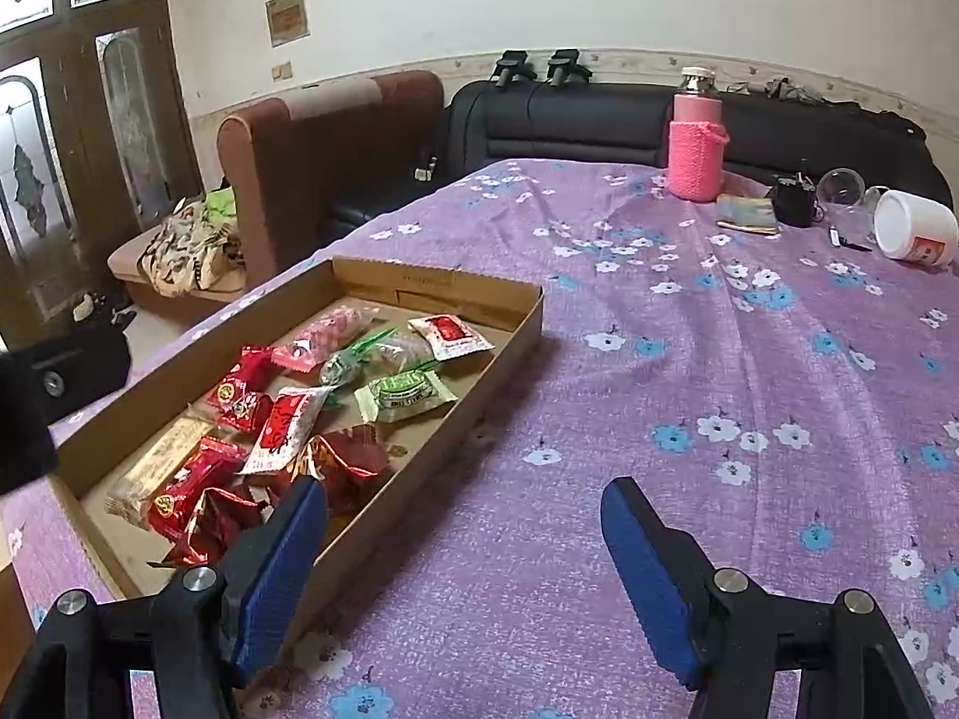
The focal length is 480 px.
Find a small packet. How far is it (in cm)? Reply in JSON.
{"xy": [389, 400], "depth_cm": 27.0}
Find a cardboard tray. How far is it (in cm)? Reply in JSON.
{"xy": [506, 311], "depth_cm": 34.5}
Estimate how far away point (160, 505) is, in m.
0.209
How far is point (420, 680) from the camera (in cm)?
15.6
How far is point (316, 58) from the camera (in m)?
2.062
